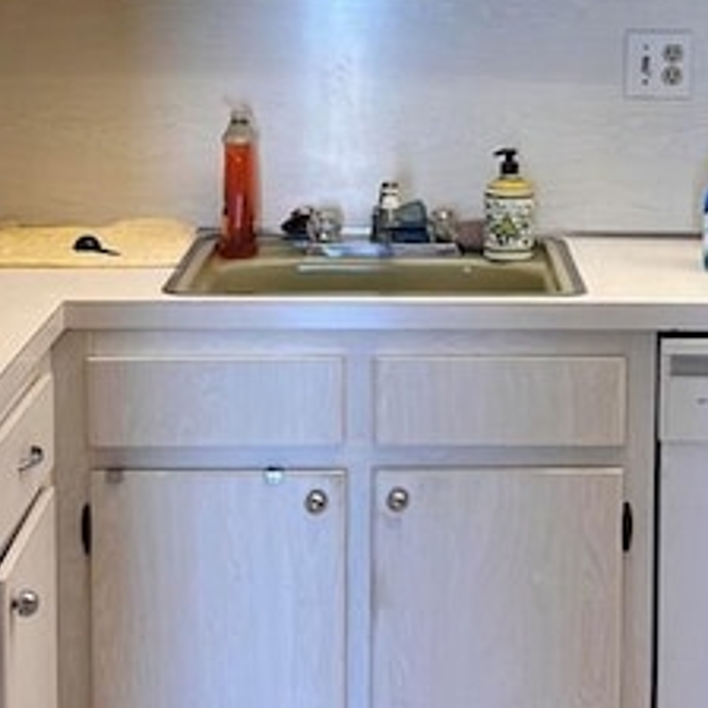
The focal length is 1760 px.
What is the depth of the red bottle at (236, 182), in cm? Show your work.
Opposite edges: (243, 107), (238, 256)
Real size ≈ 25.8 cm
Size in the image = √((243 - 238)² + (256 - 107)²) = 149 px
Distance from the camera = focal length × real size / size in the image = 1760 × 25.8 / 149 = 304.8 cm
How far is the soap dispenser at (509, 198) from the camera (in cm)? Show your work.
Opposite edges: (509, 146), (509, 262)
Real size ≈ 19.9 cm
Size in the image = 262 - 146 = 116 px
Distance from the camera = focal length × real size / size in the image = 1760 × 19.9 / 116 = 301.9 cm
